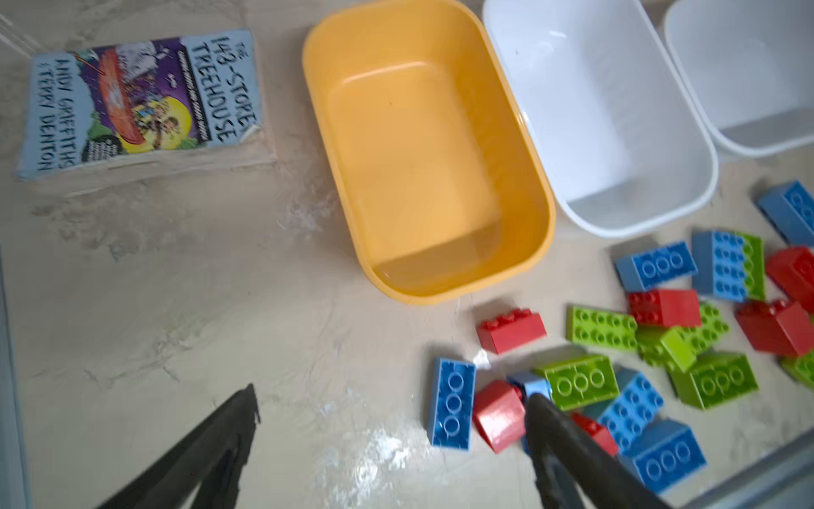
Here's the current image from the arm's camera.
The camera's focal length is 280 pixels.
Is a rightward sweep from the image centre the one that risks meeting the blue lego brick near <645, 269>?
a: no
b: yes
-> b
To drag the blue lego brick near <645, 269> away from the red lego near <515, 327>, should I pull it rightward in the picture?
a: no
b: yes
-> b
To back off from the red lego near <515, 327>, should the gripper head right or left in the camera's view?
a: left
b: right
-> a
